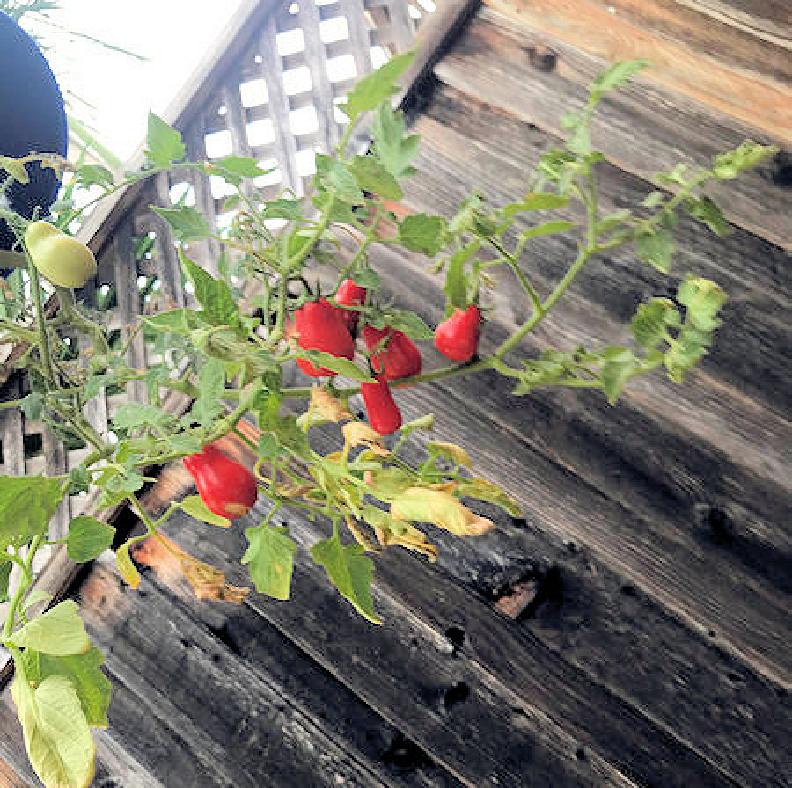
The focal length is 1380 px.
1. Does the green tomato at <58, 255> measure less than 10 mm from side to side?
No
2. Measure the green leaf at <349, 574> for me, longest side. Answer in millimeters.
61 mm
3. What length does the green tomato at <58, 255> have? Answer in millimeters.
49 mm
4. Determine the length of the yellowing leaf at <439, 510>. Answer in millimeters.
55 mm
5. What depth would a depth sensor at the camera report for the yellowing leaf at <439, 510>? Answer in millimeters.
751 mm
